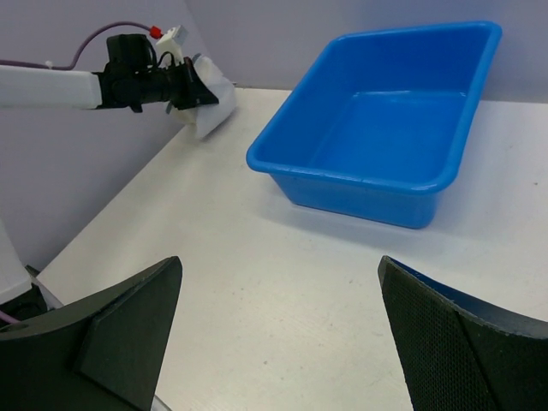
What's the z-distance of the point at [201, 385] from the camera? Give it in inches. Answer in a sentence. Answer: The point at [201, 385] is at a depth of 18.0 in.
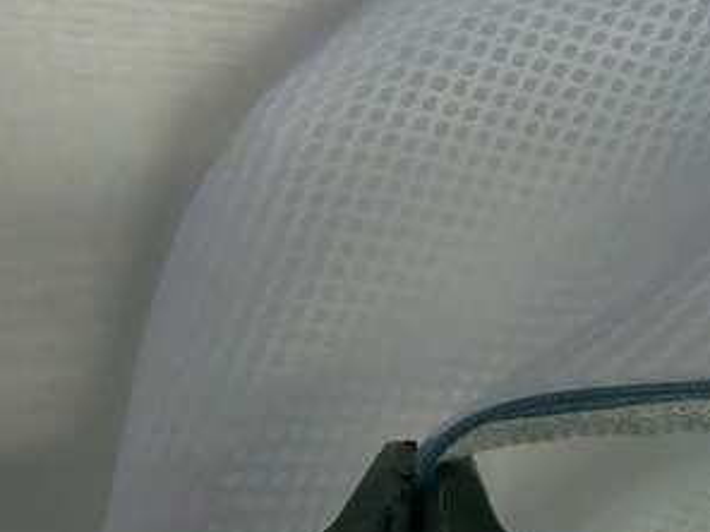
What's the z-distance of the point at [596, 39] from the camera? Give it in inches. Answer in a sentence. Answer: The point at [596, 39] is at a depth of 7.7 in.
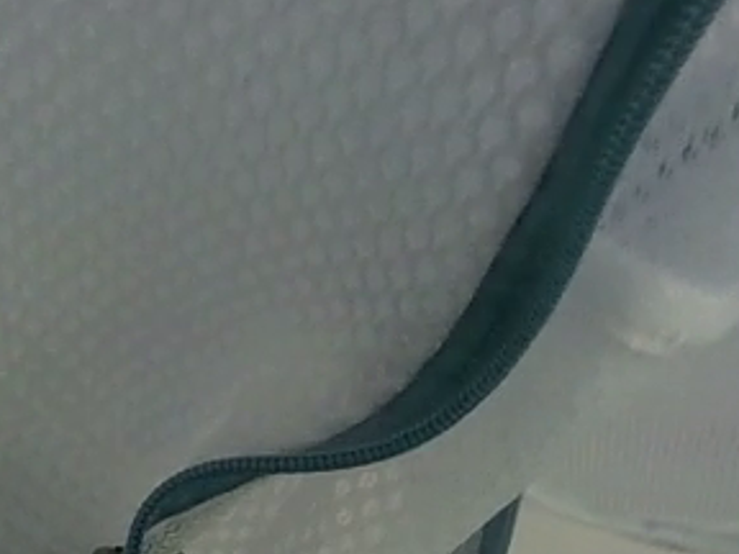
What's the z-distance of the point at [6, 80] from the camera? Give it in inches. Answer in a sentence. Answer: The point at [6, 80] is at a depth of 5.7 in.
